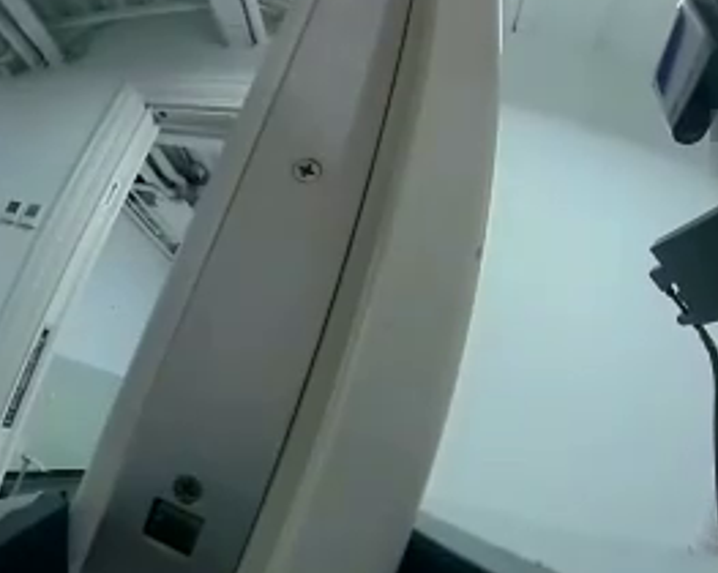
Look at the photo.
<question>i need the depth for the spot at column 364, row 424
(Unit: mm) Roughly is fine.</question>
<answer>Around 80 mm.</answer>
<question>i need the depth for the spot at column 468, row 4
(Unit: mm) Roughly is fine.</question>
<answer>Around 123 mm.</answer>
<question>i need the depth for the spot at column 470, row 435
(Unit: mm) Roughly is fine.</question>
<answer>Around 869 mm.</answer>
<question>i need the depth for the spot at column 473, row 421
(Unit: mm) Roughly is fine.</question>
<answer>Around 879 mm.</answer>
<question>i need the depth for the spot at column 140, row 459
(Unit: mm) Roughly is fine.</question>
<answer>Around 76 mm.</answer>
